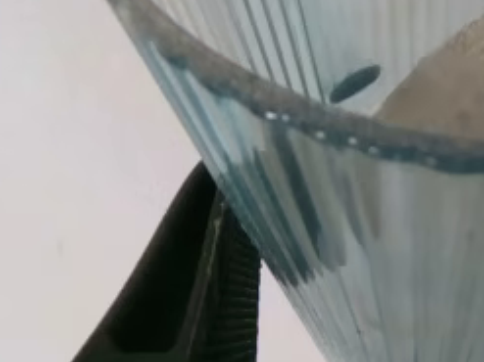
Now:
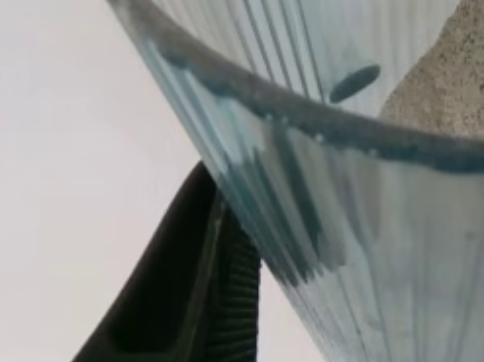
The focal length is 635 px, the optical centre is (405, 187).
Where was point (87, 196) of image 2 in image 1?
out of view
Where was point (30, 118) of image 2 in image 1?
out of view
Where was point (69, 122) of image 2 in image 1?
out of view
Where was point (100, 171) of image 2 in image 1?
out of view
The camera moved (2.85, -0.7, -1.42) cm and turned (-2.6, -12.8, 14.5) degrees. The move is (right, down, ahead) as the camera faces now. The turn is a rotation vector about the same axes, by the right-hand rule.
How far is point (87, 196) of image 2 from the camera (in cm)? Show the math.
Match in image 1: out of view, so can't triangulate
Depth ~ 39.9 cm
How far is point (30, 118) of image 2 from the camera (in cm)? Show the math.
Match in image 1: out of view, so can't triangulate
Depth ~ 35.4 cm
